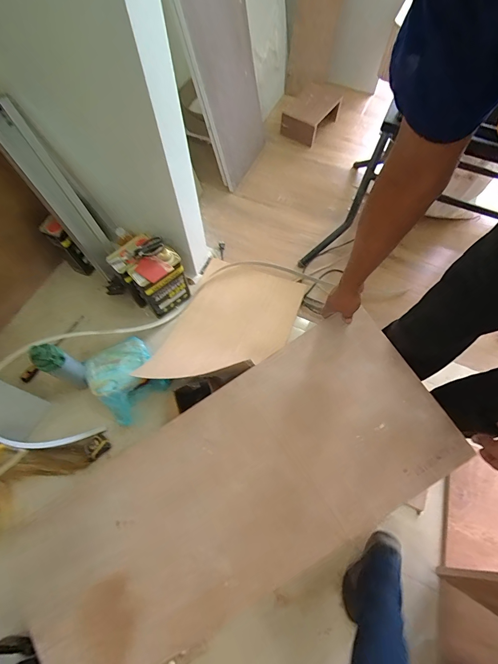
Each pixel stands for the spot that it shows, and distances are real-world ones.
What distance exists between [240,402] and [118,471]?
0.330 m

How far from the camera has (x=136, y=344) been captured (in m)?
1.107

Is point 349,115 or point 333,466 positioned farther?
point 349,115

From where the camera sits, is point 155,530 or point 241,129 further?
point 241,129

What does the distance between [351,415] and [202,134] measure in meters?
1.444

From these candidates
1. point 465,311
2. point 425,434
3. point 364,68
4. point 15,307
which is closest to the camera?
point 465,311

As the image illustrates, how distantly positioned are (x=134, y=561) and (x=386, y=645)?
0.537 metres

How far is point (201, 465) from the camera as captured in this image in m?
0.714

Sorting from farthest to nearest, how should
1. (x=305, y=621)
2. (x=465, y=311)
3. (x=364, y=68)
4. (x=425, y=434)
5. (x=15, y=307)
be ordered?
1. (x=364, y=68)
2. (x=15, y=307)
3. (x=305, y=621)
4. (x=425, y=434)
5. (x=465, y=311)

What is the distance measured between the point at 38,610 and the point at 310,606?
0.679m

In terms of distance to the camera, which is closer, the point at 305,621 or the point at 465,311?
the point at 465,311

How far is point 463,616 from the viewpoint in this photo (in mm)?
906

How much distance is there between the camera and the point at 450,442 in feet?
2.183

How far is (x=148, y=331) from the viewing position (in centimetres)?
119.2

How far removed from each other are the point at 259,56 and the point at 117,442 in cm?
167.7

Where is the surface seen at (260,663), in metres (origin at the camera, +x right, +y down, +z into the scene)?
(0.031, 0.859, 0.822)

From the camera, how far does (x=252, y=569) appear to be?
0.673 metres

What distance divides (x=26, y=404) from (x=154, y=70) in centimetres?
95.8

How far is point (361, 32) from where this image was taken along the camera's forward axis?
1462mm

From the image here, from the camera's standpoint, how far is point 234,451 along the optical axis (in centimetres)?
70.3

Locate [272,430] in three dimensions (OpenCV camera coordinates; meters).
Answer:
(0.052, 0.218, 0.698)

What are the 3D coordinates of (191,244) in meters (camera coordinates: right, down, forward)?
(-0.217, -0.333, 1.204)

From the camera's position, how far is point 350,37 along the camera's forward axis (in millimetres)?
1461
